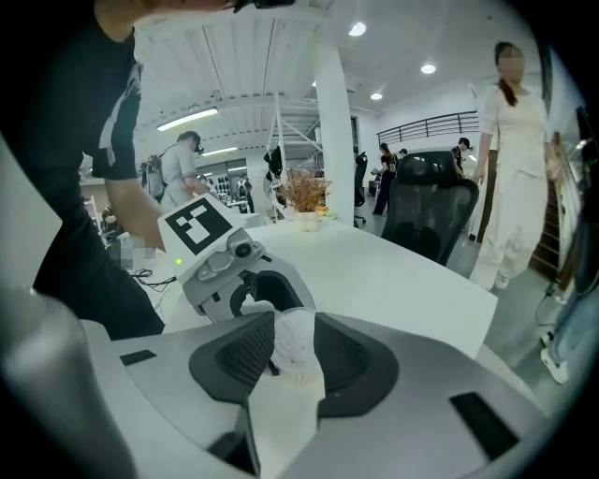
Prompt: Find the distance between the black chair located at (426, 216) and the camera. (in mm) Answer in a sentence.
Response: The black chair located at (426, 216) sits 542 mm from the camera.

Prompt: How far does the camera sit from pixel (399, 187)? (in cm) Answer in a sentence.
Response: Relative to the camera, pixel (399, 187) sits at a depth of 66.5 cm.

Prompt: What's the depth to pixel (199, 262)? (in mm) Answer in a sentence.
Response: The distance between the lens and pixel (199, 262) is 122 mm.

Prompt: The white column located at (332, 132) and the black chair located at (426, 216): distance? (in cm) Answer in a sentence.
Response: distance from the white column located at (332, 132) to the black chair located at (426, 216) is roughly 111.9 cm

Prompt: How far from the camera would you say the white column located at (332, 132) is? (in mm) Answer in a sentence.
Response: The white column located at (332, 132) has a depth from the camera of 1117 mm.

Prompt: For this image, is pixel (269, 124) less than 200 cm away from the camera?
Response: No.

